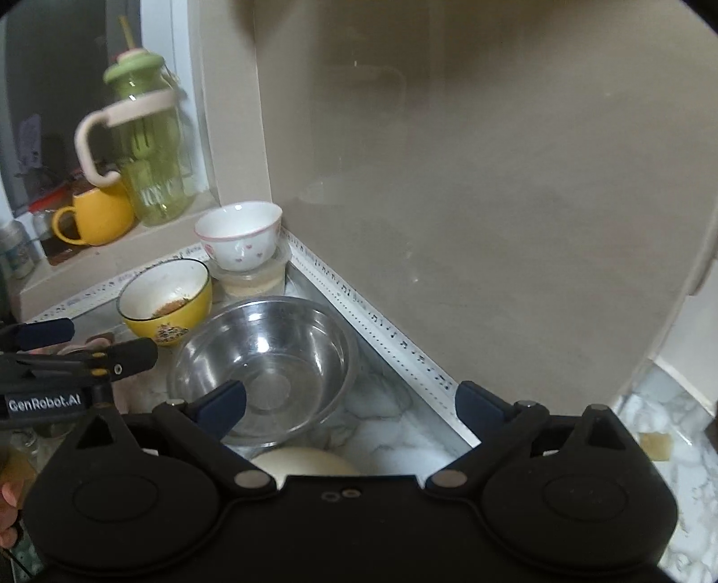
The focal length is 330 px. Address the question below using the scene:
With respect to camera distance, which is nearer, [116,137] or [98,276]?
[116,137]

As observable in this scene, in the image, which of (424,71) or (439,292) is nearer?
(424,71)

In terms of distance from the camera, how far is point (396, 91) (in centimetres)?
19.3

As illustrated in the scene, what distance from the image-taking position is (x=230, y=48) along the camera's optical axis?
1.037 feet

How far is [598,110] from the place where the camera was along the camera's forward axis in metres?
0.095

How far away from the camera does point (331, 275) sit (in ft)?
1.293

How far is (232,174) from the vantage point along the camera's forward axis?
0.430 meters

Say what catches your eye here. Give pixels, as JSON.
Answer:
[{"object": "clear plastic container", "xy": [256, 280]}]

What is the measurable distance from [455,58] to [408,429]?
30.8 centimetres

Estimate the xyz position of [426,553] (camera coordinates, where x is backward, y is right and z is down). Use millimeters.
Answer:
(-39, 11, 37)

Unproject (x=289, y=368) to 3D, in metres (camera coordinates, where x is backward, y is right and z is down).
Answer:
(-0.351, -0.071, 0.068)

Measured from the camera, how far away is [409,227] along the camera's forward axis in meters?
0.244

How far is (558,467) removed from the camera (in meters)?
0.053

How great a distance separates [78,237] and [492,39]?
525 mm

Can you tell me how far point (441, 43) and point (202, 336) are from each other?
345 millimetres

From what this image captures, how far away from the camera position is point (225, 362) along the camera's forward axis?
1.128 feet

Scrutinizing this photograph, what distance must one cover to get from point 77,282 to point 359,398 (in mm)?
428

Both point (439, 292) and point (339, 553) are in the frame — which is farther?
point (439, 292)
